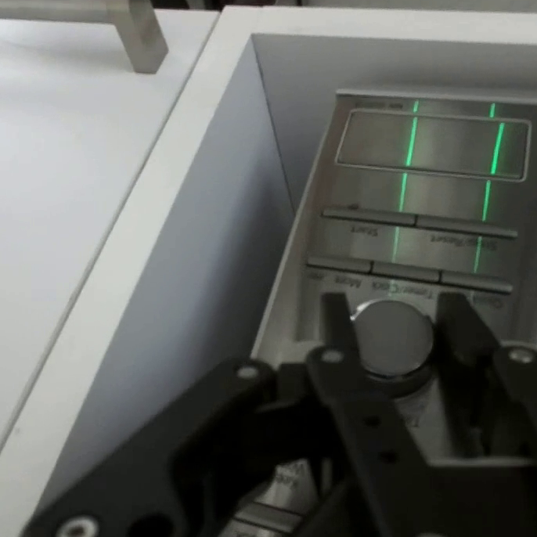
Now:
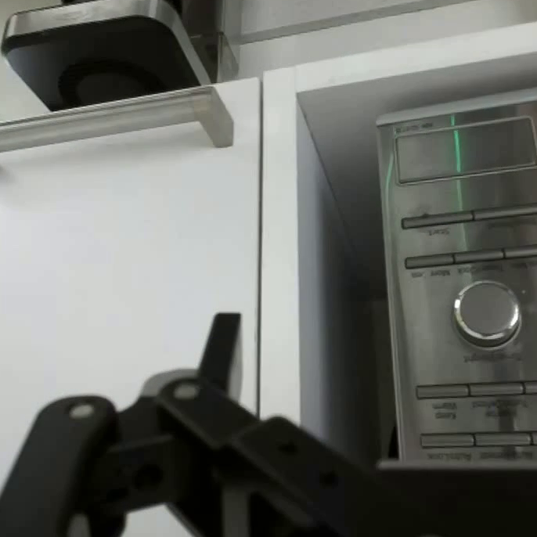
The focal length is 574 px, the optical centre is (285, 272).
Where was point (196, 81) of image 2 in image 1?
hidden
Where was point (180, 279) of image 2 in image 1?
[22, 205]
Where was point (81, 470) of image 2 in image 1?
on the gripper
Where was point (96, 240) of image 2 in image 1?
out of view
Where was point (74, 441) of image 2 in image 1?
on the gripper
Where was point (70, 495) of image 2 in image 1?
on the gripper
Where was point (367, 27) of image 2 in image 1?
hidden
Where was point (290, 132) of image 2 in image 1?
[225, 72]
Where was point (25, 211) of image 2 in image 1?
out of view
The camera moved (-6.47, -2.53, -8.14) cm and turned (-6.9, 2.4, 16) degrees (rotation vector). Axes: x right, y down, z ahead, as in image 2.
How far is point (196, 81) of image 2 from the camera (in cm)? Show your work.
In image 1: hidden, so can't triangulate
Depth ≈ 57.0 cm
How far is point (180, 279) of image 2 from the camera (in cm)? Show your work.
In image 1: (22, 205)
Lens distortion: small
Without the rotation = (22, 205) rotated by (6.9, -2.4, -16) degrees = (-30, 214)
Shift in x = -30 − 180 = -210 px
Pixels from centre = -30 − 285 = -315 px
Depth = (focal length × move right − pixels from centre × move ahead) ÷ shift = (574 × (-6.47) − (-315) × (-8.14)) ÷ (-210) = (-3713.78 − 2564.1) ÷ (-210) = -6277.88 ÷ (-210) = 29.9 cm
